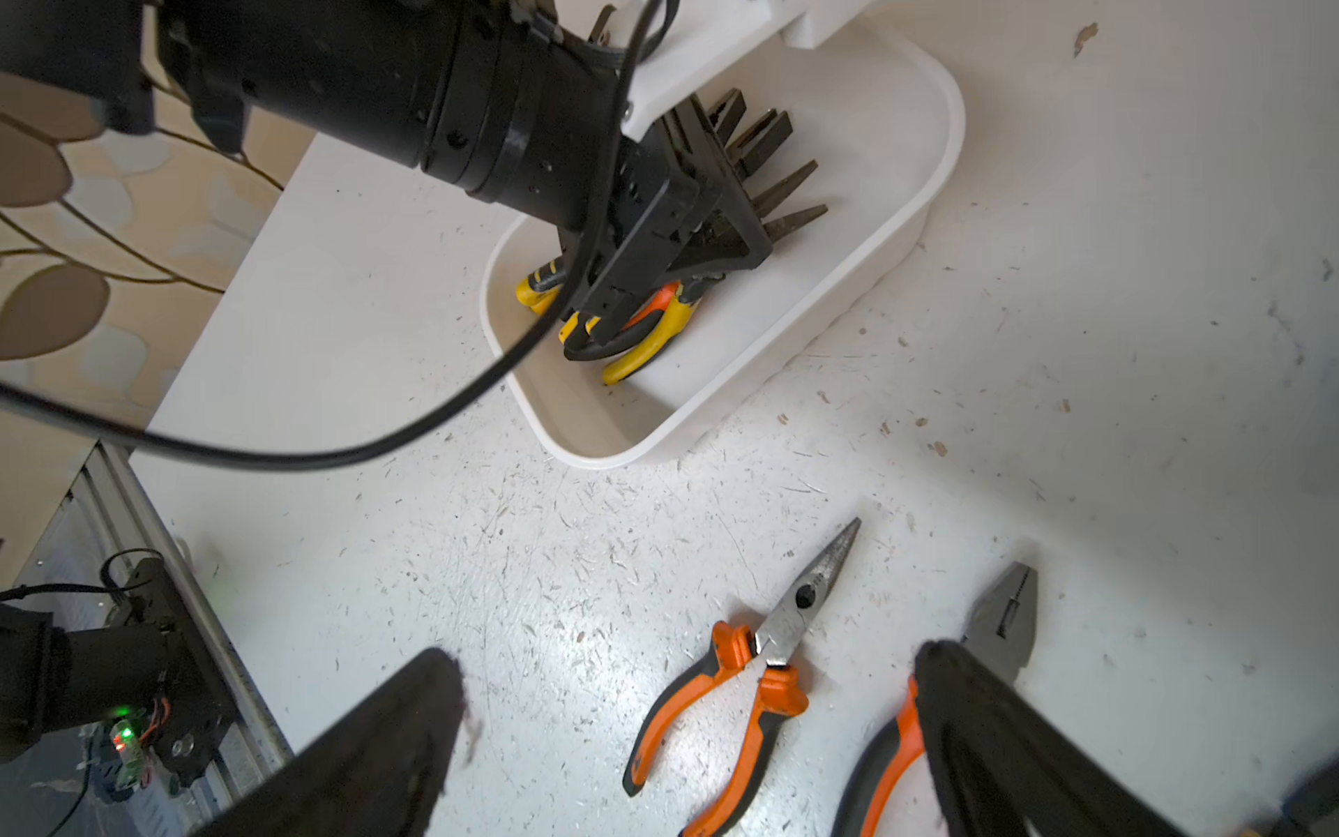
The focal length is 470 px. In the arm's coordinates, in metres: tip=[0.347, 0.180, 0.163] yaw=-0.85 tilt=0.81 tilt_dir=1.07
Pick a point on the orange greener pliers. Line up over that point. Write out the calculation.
Orange greener pliers: pixel (736, 643)
Going straight down, the gripper lands at: (777, 611)
Error right in the picture ≈ -0.020 m
Error up in the picture ≈ -0.014 m
Picture right, in the arm's axes = (cos(yaw), sin(yaw)) = (cos(-0.85), sin(-0.85)) = (0.660, -0.751)
Picture up, in the arm's axes = (-sin(yaw), cos(yaw)) = (0.751, 0.660)
Move = error right · picture right + error up · picture up = -0.020 · (0.660, -0.751) + (-0.014) · (0.751, 0.660) = (-0.024, 0.006) m
Goal = tip + move = (0.347, 0.180) + (-0.024, 0.006) = (0.323, 0.186) m
Length of the move = √((-0.024)² + 0.006²) = 0.025 m
Lined up before the move (within 0.02 m)? 0.025 ≥ 0.02, so no
